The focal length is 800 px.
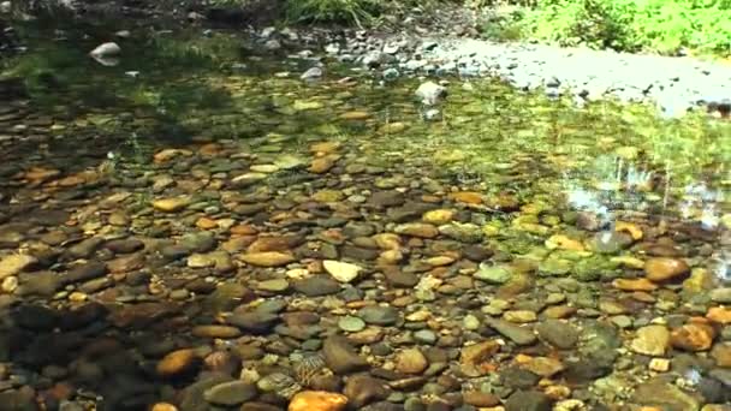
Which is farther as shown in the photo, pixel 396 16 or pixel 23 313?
pixel 396 16

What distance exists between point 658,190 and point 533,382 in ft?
8.26

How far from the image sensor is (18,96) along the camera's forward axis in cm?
678

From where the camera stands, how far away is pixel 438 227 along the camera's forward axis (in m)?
4.36

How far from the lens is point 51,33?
10195 millimetres

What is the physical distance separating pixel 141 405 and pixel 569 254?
226cm

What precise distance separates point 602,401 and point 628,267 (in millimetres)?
1237

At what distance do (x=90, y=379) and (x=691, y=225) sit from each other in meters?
3.26

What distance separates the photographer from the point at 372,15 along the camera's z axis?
10.6 metres

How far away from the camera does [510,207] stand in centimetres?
465

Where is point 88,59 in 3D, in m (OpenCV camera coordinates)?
(-2.94, -1.55, 8.54)

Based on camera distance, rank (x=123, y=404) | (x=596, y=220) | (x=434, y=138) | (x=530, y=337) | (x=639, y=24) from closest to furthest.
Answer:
1. (x=123, y=404)
2. (x=530, y=337)
3. (x=596, y=220)
4. (x=434, y=138)
5. (x=639, y=24)

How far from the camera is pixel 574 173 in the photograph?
527 centimetres

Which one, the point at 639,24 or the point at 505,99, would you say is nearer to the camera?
the point at 505,99

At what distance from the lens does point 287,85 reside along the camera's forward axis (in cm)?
755

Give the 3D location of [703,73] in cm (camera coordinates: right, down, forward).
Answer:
(319, -124, 759)

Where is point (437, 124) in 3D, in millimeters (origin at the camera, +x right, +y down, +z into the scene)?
(564, -640, 6348)

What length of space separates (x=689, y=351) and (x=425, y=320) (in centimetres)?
105

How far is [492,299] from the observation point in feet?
11.7

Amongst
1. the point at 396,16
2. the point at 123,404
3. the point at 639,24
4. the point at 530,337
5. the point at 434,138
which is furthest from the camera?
the point at 396,16

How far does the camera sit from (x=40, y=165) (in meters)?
5.11

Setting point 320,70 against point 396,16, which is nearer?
point 320,70

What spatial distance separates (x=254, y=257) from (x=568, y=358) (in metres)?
1.59
